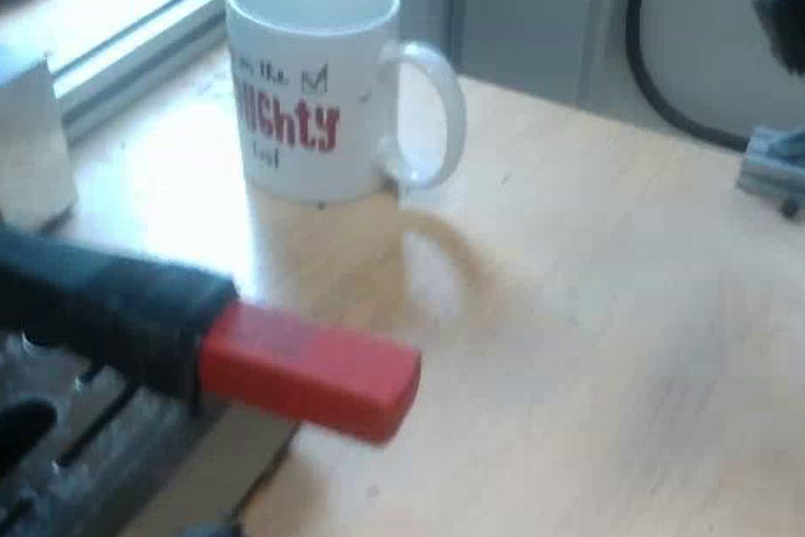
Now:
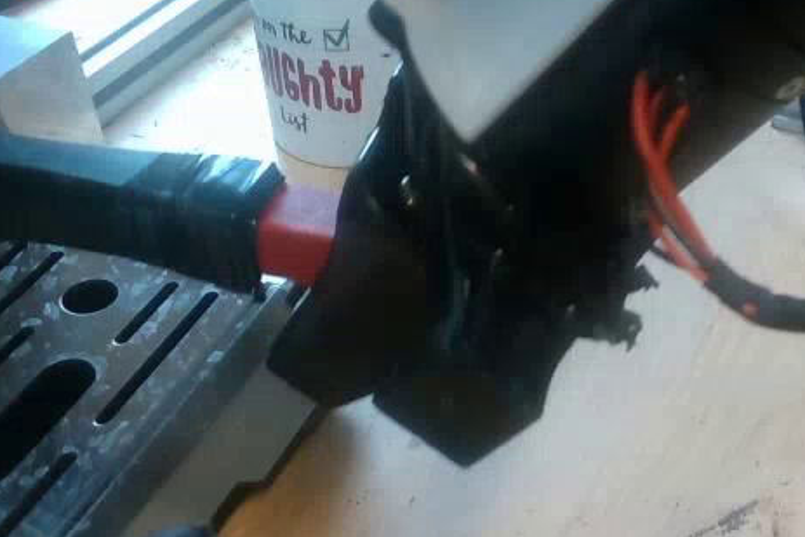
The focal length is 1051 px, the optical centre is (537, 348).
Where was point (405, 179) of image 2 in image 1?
moved
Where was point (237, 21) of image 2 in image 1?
[210, 45]
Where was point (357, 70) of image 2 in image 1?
[333, 112]
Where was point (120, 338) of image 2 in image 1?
[84, 378]
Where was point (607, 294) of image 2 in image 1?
moved
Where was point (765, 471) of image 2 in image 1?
[719, 536]
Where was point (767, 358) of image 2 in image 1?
[724, 421]
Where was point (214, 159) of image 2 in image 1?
moved
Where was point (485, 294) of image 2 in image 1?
moved
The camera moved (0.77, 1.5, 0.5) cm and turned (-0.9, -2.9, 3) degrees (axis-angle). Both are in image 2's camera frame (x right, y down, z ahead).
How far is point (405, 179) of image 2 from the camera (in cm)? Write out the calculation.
Match in image 1: it moved, so can't triangulate
Depth by eye ≈ 23.2 cm
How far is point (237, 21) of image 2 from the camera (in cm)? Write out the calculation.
Match in image 1: (210, 45)
Lens distortion: small
Without the rotation = (210, 45) rotated by (0.9, 2.9, -3) degrees = (251, 48)
Disparity in y = 48 - 21 = 27 px
Pixels from centre = 48 - 348 = -300 px
Depth = (focal length * move down - pixels from centre * move ahead) / disparity = (1051 * 1.5 - (-300) * 0.5) / 27 = (1576.5 - (-150)) / 27 = 1726.5 / 27 = 63.9 cm
